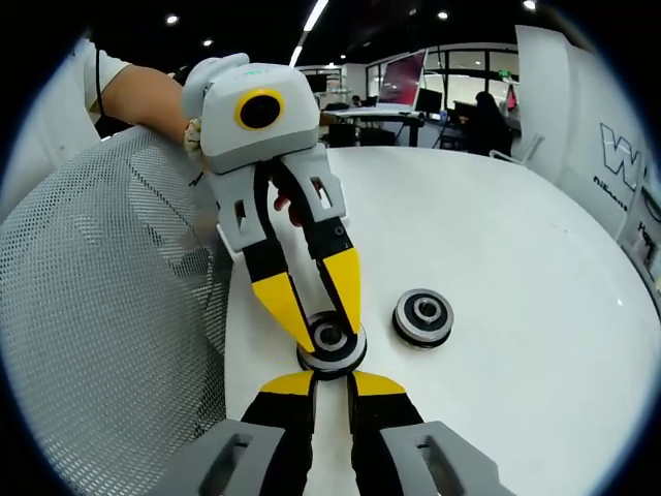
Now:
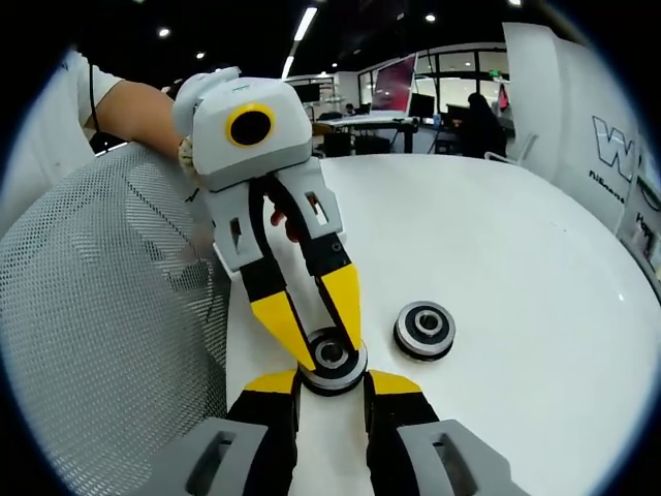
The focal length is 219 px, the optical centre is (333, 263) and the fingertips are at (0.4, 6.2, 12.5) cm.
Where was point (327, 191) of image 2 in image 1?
[332, 177]
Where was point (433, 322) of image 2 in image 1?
[431, 310]
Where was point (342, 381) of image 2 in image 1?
[340, 364]
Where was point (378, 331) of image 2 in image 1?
[377, 316]
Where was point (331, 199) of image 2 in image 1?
[335, 185]
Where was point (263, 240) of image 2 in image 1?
[267, 222]
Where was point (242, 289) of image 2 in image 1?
[244, 270]
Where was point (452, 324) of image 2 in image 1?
[451, 313]
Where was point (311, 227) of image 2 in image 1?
[315, 211]
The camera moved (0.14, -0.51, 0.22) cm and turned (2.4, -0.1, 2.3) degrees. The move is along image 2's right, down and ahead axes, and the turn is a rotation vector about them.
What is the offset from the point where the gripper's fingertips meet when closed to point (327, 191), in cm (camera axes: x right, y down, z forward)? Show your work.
In image 1: (332, 177)
Lens distortion: small
With the camera's turn undone = (332, 177) rotated by (-2.4, 0.1, -2.3) degrees = (329, 188)
Parallax in y = 188 - 191 = -3 px, too small to triangulate
Depth ≈ 14.0 cm
Right of the camera ≈ -0.4 cm
Down from the camera ≈ -4.8 cm
Offset = (right, down, depth) - fingertips = (-0.4, -4.8, 14.0) - (0.4, 6.2, 12.5) = (-0.8, -11.0, 1.5) cm
Is that point where the fingertips would close? no
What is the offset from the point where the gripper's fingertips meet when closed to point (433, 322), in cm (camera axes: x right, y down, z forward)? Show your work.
In image 1: (431, 310)
Lens distortion: small
With the camera's turn undone = (431, 310) rotated by (-2.4, 0.1, -2.3) degrees = (434, 316)
Parallax in y = 316 - 322 = -6 px, too small to triangulate
Depth ≈ 13.5 cm
Right of the camera ≈ 6.8 cm
Down from the camera ≈ 4.0 cm
Offset = (right, down, depth) - fingertips = (6.8, 4.0, 13.5) - (0.4, 6.2, 12.5) = (6.4, -2.2, 1.0) cm
Is that point where the fingertips would close? no
